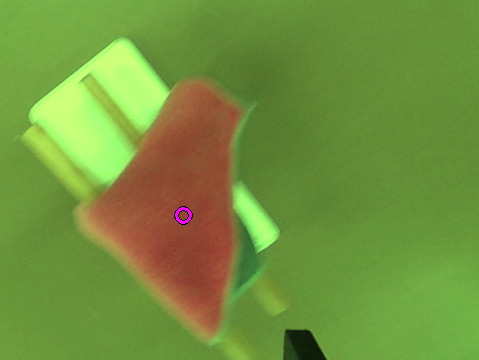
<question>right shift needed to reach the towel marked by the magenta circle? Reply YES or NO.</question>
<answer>YES</answer>
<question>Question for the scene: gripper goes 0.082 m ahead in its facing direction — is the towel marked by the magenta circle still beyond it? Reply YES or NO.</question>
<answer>YES</answer>
